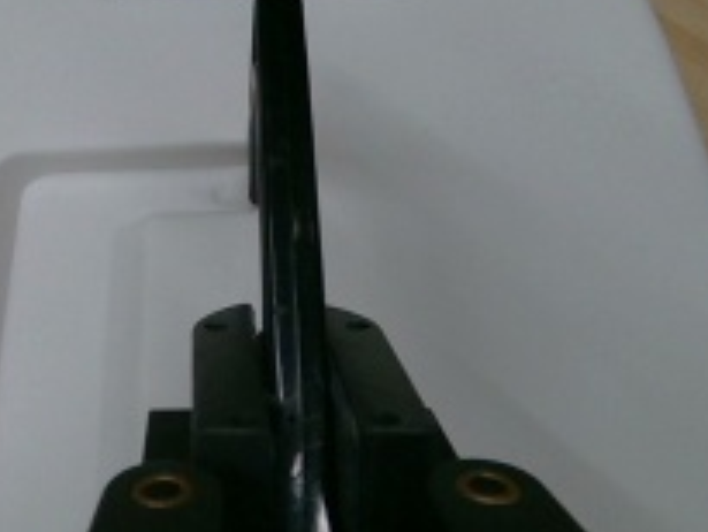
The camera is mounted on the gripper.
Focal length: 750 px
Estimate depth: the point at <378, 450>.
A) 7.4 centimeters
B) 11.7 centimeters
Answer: A) 7.4 centimeters
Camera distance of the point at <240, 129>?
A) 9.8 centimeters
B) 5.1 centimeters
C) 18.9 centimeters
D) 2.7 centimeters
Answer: C) 18.9 centimeters
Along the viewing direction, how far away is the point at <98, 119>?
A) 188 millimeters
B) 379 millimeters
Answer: A) 188 millimeters
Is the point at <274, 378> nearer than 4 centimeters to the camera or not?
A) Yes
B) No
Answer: B) No
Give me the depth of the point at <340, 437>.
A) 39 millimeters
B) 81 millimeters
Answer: B) 81 millimeters
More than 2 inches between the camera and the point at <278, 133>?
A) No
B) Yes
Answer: B) Yes
